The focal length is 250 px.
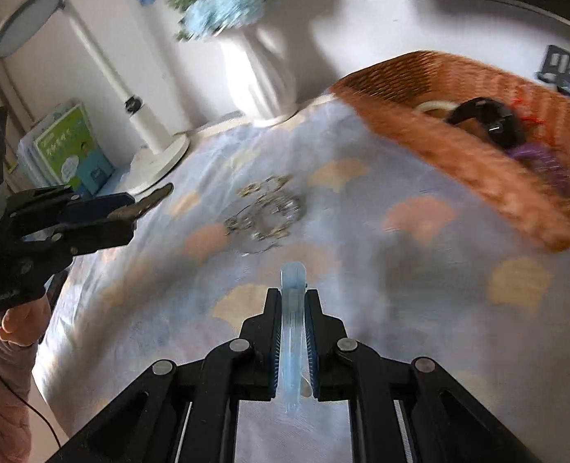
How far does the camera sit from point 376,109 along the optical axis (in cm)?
17.9

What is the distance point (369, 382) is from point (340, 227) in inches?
5.59

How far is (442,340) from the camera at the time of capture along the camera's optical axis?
113mm

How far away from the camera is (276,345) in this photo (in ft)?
0.266

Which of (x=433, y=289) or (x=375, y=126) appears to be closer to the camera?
(x=433, y=289)

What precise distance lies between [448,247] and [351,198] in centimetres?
9.1

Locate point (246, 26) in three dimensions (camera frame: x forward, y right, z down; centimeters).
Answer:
(24.3, -5.2, -26.2)

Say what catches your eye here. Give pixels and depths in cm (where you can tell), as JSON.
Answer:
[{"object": "woven orange basket", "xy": [470, 176], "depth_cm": 15.2}, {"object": "silvery chain", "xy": [266, 213]}]

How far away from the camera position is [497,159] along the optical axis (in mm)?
100

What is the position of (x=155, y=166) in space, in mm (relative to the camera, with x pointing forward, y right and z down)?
(410, -238, -119)

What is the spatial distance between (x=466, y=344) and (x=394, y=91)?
282mm

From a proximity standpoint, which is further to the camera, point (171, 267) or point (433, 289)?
point (171, 267)

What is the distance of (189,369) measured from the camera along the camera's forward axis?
71 mm

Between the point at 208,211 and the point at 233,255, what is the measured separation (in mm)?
84

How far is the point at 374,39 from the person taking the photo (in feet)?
0.959

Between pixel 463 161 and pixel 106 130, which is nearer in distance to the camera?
pixel 463 161

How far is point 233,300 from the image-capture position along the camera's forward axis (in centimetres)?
18.6

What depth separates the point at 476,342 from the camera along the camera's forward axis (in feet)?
0.335
